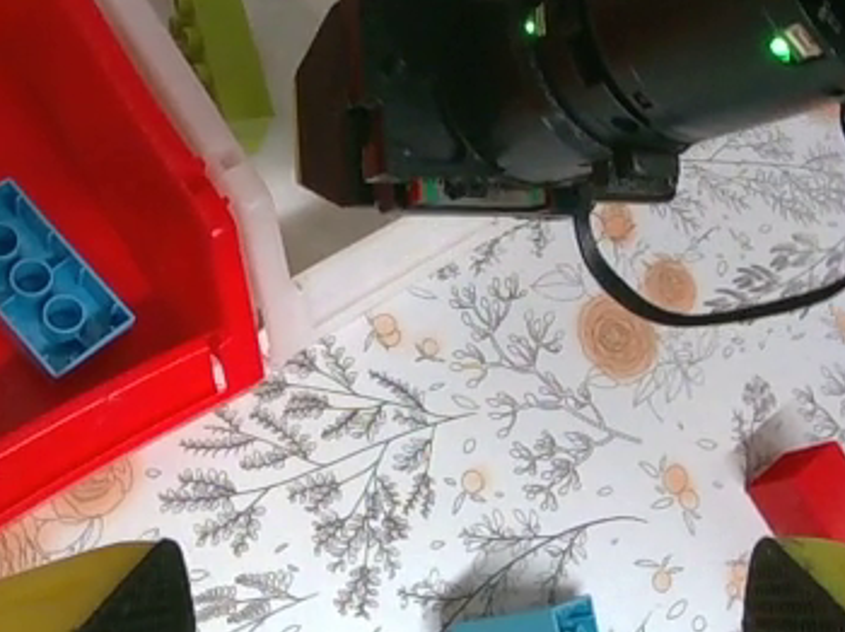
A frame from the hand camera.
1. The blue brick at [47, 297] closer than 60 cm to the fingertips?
Yes
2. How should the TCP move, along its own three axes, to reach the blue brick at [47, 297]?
Left 13.3 cm, down 7.8 cm, forward 19.6 cm
